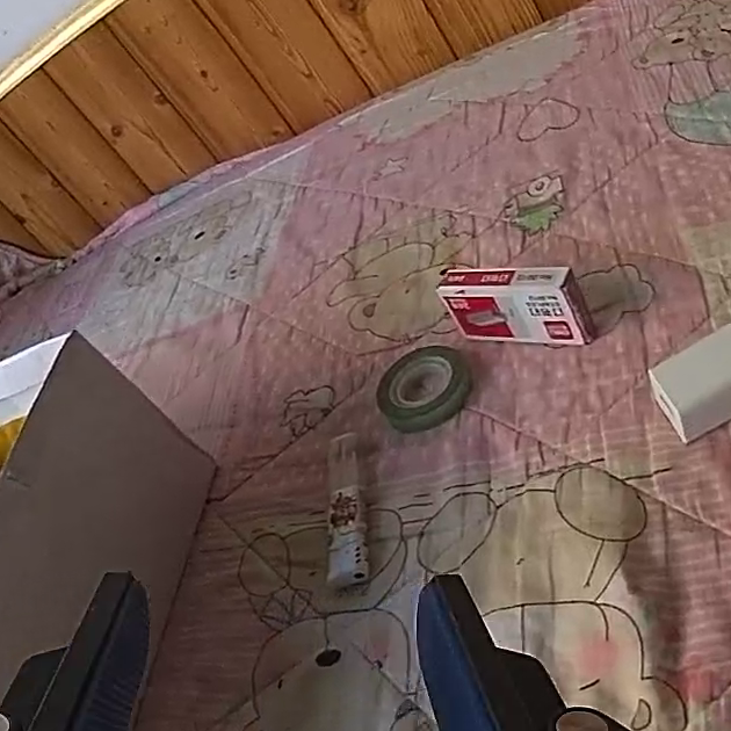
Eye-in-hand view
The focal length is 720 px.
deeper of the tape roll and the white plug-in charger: The tape roll
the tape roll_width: 0.048 m
